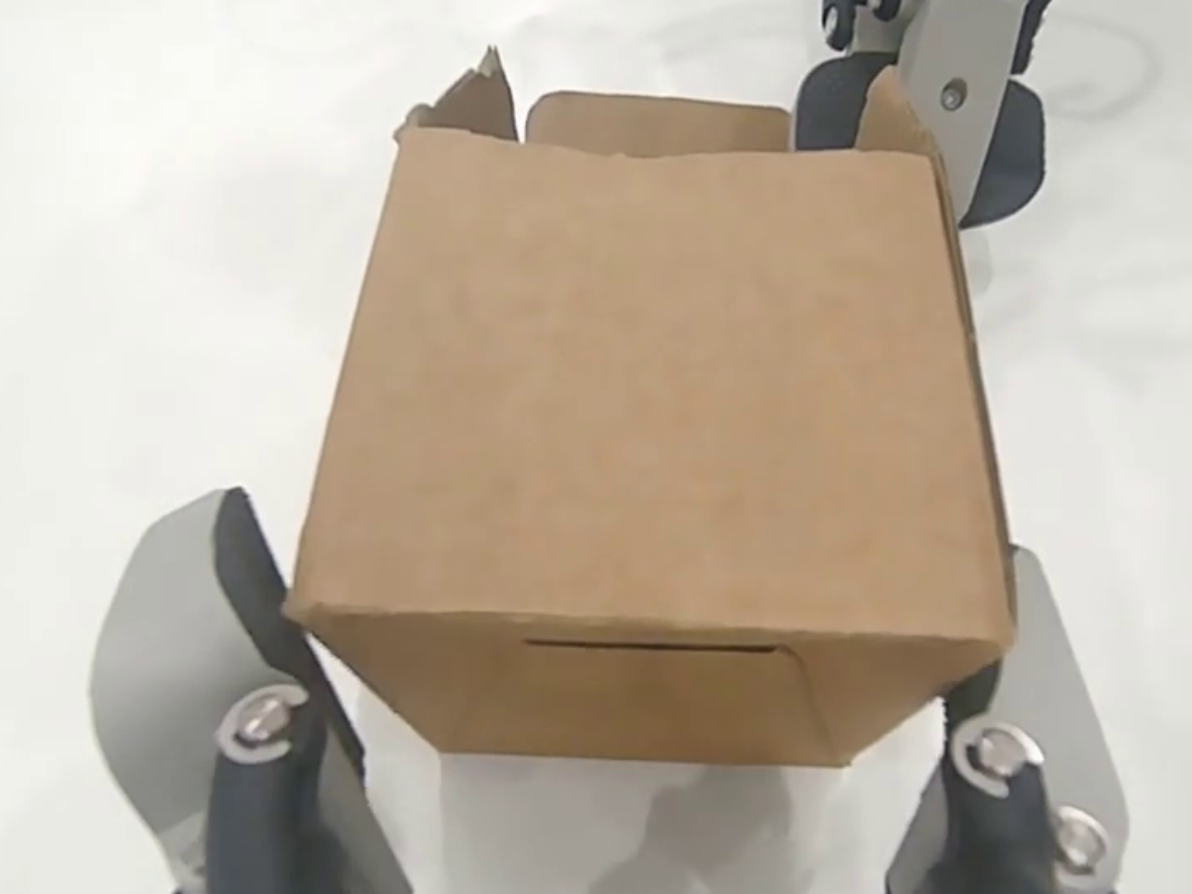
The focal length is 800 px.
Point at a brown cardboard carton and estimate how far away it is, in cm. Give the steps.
Location: (662, 394)
Endpoints: (325, 435), (994, 466)
Span in pixels = sqrt((994 - 325)^2 + (466 - 435)^2) = 670 px
Real span ≈ 8.2 cm
Depth = focal length * real span / span in pixels = 800 * 8.2 / 670 = 9.8 cm
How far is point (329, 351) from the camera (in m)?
0.199
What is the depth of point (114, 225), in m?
0.218
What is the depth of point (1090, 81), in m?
0.257
